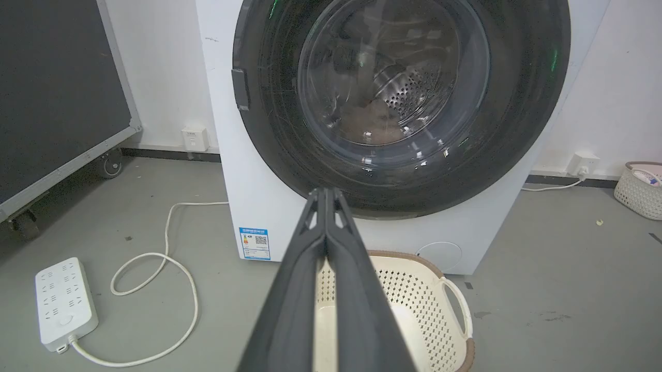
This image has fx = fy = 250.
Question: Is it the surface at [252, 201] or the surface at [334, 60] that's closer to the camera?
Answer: The surface at [334, 60] sits closer.

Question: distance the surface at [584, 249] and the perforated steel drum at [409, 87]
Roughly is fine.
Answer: It comes to 86 centimeters.

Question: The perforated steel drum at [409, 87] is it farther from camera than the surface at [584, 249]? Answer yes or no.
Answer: no

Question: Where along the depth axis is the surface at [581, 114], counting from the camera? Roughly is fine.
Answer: Looks like 96 centimeters.

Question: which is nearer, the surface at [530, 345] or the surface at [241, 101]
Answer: The surface at [241, 101] is nearer the lens.

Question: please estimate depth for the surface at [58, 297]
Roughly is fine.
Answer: It's 55 centimeters away.

